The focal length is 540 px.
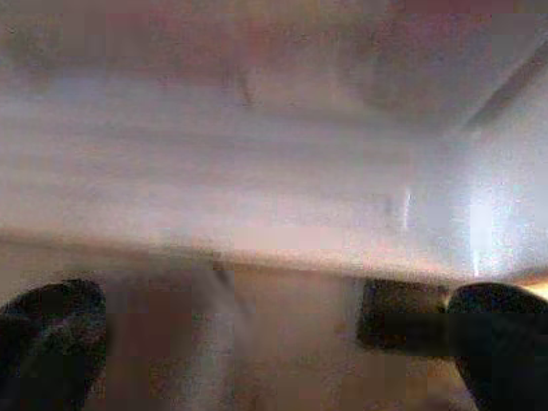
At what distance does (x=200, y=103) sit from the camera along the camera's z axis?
441mm

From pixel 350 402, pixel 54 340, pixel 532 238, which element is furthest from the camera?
pixel 350 402

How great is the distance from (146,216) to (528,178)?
0.286 m

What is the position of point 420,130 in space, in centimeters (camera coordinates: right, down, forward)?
(11.3, -5.8, 43.4)

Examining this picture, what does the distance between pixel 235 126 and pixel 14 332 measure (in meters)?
0.380

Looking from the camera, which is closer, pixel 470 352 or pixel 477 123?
pixel 470 352

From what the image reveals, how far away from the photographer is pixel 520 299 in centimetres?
9.1

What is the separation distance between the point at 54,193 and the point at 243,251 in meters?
0.164

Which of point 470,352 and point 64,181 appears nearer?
point 470,352

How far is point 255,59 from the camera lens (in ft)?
1.285

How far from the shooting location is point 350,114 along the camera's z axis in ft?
1.433

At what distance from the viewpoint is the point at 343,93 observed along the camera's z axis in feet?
1.386

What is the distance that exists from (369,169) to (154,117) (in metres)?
0.177

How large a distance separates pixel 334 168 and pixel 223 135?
9.3cm

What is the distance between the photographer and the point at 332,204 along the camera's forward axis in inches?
17.12

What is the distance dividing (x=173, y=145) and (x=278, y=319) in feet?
0.631

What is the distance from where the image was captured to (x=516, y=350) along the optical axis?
82 millimetres

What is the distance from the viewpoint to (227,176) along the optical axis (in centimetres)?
43.8

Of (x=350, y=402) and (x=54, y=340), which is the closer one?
(x=54, y=340)

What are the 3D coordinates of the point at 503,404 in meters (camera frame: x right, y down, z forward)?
(0.035, 0.031, 0.085)

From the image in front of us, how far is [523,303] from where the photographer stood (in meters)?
0.089

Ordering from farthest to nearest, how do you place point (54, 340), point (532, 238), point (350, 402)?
point (350, 402)
point (532, 238)
point (54, 340)

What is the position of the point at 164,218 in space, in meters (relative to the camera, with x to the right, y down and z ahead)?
(-0.089, 0.011, 0.434)
